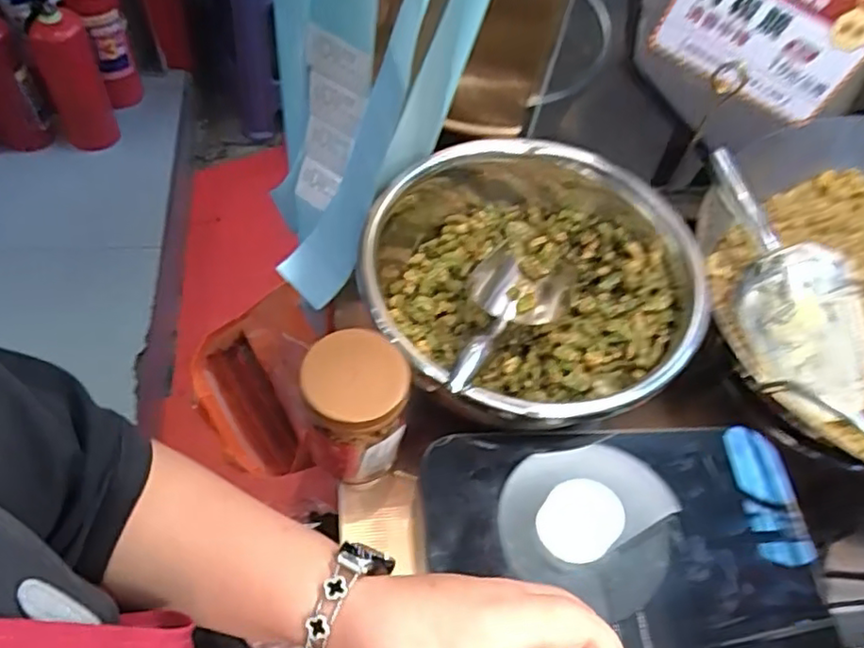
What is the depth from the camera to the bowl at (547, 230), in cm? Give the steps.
Opposite edges: (359, 283), (709, 285)
Physical size across the view ≈ 31.6 cm
Apparent size = √((709 − 359)² + (285 − 283)²) = 350 px
Focal length ≈ 630 px
Distance = focal length × physical size / apparent size = 630 × 31.6 / 350 = 56.9 cm
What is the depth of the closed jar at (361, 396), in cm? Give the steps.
Opposite edges: (354, 328), (354, 484)
Physical size across the view ≈ 12.3 cm
Apparent size = 484 − 328 = 156 px
Distance = focal length × physical size / apparent size = 630 × 12.3 / 156 = 49.7 cm
